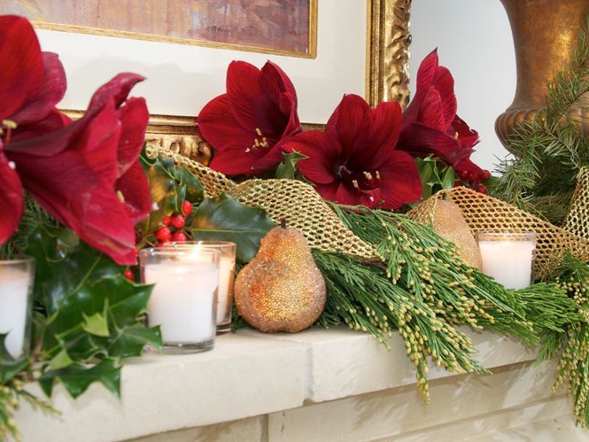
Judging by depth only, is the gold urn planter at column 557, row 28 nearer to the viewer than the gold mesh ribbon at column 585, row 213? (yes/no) No.
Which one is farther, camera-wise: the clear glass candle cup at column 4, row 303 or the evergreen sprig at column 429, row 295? The evergreen sprig sits farther back.
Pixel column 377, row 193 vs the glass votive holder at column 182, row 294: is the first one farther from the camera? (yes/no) Yes.
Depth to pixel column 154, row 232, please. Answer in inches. Around 33.8 in.
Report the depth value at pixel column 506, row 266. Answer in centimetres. Around 93.3 cm.
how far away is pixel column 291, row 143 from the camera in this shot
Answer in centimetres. Close to 98.0 cm.
